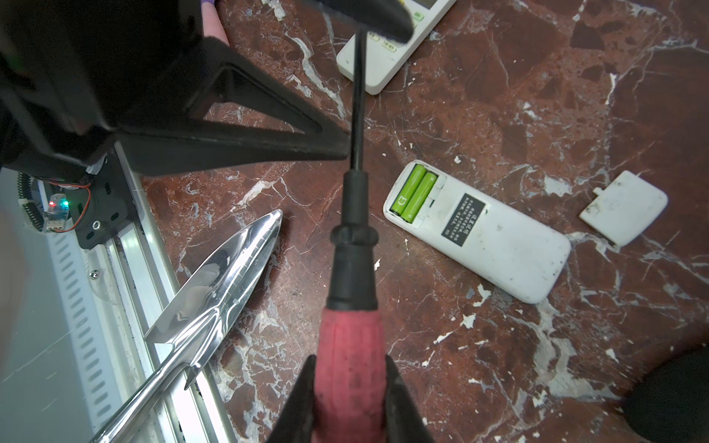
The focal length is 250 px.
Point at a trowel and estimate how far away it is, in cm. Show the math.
Location: (193, 325)
Edges: (164, 310), (216, 349)
Apparent span = √((216 - 164)² + (349 - 310)²) = 65 px
True span ≈ 6.1 cm
Distance = focal length · true span / apparent span = 250 · 6.1 / 65 = 23.5 cm
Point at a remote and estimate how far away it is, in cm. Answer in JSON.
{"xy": [387, 54], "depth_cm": 23.4}
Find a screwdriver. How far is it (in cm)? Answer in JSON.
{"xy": [350, 368], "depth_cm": 6.9}
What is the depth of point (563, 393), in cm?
17.9
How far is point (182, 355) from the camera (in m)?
0.229
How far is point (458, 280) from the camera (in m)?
0.205
